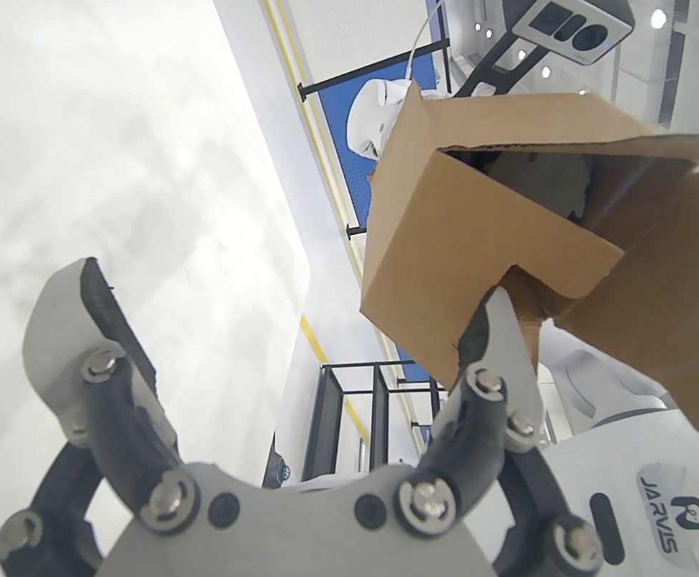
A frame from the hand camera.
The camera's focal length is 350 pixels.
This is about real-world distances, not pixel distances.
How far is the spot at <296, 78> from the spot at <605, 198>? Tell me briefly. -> Straight line: 303.3 centimeters.
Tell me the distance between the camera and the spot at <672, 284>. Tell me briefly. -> Somewhere near 12.9 centimeters.
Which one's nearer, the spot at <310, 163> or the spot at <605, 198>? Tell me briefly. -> It's the spot at <605, 198>.
